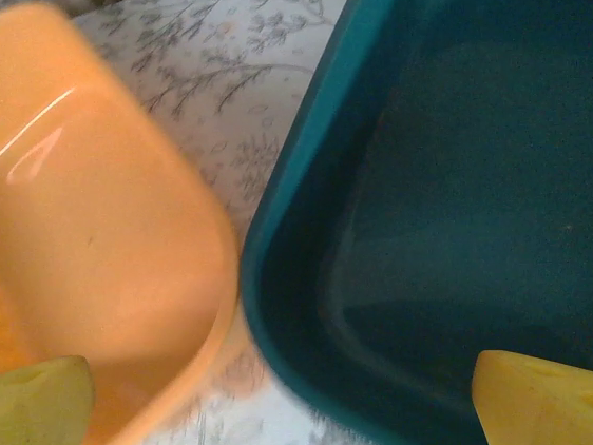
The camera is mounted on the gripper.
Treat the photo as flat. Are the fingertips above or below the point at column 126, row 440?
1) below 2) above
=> 2)
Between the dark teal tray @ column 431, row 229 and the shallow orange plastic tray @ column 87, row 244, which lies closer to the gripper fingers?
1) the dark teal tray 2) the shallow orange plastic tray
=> 1)
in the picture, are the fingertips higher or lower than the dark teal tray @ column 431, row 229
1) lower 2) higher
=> 1)
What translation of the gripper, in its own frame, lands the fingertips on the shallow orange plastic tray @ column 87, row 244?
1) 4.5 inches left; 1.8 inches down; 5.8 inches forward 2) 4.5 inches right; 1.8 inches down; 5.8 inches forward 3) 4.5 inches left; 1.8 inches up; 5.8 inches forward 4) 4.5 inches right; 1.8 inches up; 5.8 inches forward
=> 1)
